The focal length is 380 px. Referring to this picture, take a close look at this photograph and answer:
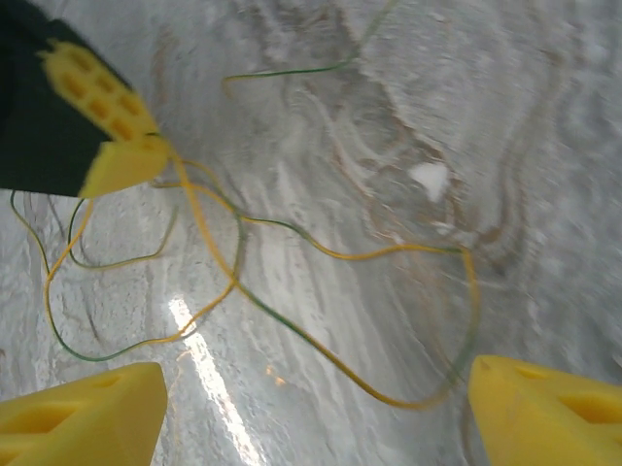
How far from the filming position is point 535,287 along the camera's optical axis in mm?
168

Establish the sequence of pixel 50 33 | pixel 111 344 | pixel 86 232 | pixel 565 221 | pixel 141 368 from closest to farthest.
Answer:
pixel 141 368 → pixel 50 33 → pixel 565 221 → pixel 111 344 → pixel 86 232

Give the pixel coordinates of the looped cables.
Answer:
[388,252]

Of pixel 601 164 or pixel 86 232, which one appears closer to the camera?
pixel 601 164

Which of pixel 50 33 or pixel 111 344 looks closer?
pixel 50 33

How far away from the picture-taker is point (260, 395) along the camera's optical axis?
0.607 feet

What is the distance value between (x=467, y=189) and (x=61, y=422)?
181 millimetres

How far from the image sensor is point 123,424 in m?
0.076

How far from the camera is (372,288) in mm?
186

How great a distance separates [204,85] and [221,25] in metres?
0.050

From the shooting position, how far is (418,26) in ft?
0.732

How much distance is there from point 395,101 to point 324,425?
0.173m

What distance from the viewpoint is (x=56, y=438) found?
6.0cm

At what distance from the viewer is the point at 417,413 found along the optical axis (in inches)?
6.53

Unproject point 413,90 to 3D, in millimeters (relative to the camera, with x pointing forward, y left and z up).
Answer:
(212, -57, 80)

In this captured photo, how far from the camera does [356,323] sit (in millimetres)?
183

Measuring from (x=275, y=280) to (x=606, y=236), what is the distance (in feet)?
0.511

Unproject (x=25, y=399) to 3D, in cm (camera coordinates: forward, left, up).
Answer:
(7.3, 5.6, -3.2)
